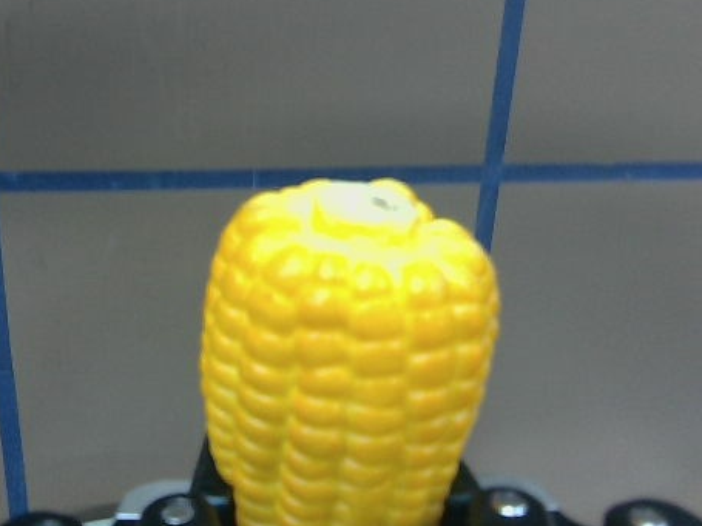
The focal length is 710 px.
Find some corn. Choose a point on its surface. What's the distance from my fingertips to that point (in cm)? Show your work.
Where the fingertips would meet: pixel (316, 445), depth ≈ 16.0 cm
Corn: pixel (352, 313), depth ≈ 10.2 cm
Ahead = object depth - fingertip depth = 10.2 - 16.0 = -5.8 cm
Right of the fingertips ≈ 0.1 cm
Down from the fingertips ≈ -4.0 cm
Straight-line distance = √(ahead² + right² + down²) = √((-5.8)² + 0.1² + (-4.0)²) = 7.0 cm
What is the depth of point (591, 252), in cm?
36.7
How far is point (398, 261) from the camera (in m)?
0.11
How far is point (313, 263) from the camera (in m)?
0.10
